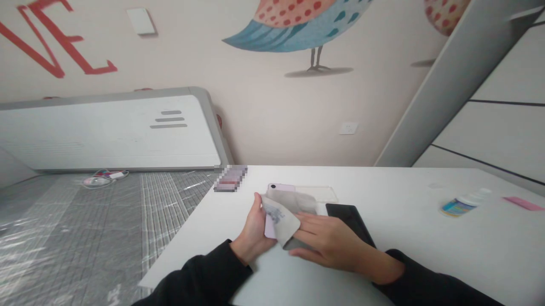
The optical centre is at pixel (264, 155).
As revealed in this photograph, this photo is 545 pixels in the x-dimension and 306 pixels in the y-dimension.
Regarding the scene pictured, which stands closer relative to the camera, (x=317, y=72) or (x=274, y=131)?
(x=317, y=72)

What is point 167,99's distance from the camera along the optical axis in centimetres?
62.5

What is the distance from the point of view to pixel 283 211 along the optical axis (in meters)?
0.27

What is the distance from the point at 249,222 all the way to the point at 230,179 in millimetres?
259

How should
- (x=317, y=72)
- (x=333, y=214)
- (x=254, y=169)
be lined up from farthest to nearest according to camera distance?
(x=317, y=72)
(x=254, y=169)
(x=333, y=214)

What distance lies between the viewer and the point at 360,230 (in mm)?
296

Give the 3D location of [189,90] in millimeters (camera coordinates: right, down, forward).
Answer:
(-332, -384, 600)

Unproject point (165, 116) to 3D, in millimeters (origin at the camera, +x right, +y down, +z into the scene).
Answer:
(-485, -254, 664)

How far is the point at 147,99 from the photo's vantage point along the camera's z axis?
641mm

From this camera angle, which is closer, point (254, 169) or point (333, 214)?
point (333, 214)

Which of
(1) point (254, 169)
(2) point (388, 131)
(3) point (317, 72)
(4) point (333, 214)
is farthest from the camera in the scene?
(2) point (388, 131)

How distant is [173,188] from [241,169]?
0.47 meters

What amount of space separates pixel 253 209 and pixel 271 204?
3.8cm

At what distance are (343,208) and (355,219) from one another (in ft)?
0.12

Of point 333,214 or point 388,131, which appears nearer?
point 333,214

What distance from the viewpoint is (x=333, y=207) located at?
0.35 m

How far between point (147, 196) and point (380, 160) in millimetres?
1403

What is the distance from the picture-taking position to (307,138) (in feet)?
3.07

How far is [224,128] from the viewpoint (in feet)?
2.88

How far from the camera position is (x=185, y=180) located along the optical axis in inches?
31.04

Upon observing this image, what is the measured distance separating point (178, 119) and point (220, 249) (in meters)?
0.71

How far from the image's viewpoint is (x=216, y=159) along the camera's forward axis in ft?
2.62

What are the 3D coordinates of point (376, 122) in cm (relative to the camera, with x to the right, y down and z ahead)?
(73.6, -28.0, 88.7)
